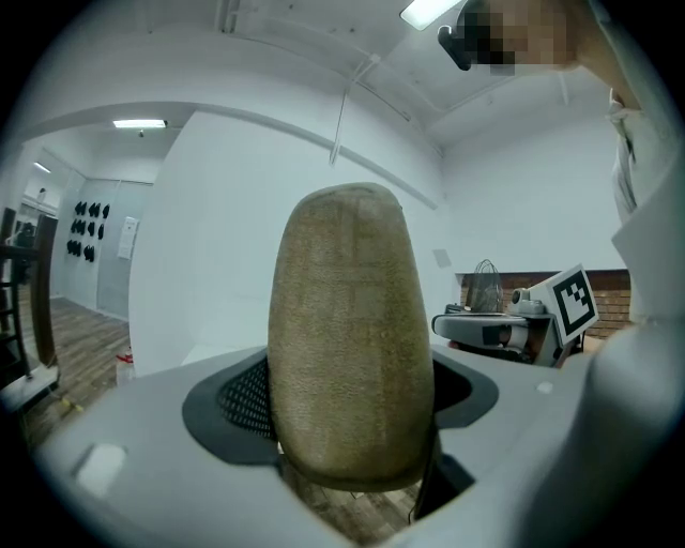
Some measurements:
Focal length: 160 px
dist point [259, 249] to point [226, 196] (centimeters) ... 32.5
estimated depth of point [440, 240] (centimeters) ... 151.5
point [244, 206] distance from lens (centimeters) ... 70.3
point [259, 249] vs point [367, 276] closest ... point [367, 276]
